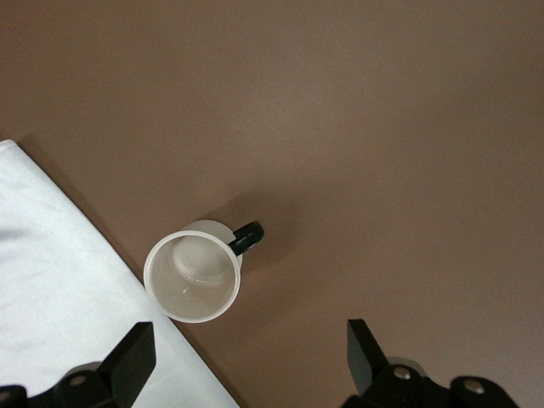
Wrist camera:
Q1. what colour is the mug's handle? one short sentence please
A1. the mug's handle is black.

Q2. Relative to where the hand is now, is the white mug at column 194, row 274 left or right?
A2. Left!

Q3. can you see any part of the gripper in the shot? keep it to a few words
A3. yes, at the bottom edge

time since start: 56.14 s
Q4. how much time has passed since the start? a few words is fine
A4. 56.14 seconds

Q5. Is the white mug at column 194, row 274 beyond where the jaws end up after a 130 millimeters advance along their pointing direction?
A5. yes

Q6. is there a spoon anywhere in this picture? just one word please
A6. no

